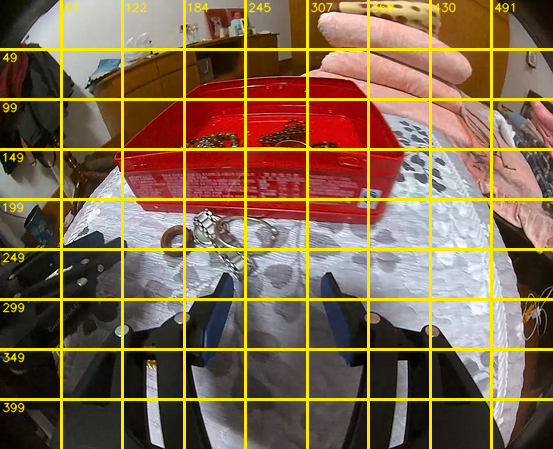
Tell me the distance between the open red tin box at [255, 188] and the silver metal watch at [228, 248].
approximately 0.049 m
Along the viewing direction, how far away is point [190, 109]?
approximately 0.266 m
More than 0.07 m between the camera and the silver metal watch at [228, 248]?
yes
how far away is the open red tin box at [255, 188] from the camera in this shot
approximately 0.156 m
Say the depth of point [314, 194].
approximately 0.154 m
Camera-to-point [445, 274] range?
approximately 0.135 m
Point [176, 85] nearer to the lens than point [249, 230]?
no
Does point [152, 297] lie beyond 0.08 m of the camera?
yes
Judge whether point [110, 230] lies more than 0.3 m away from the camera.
no
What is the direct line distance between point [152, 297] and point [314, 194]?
approximately 0.148 m
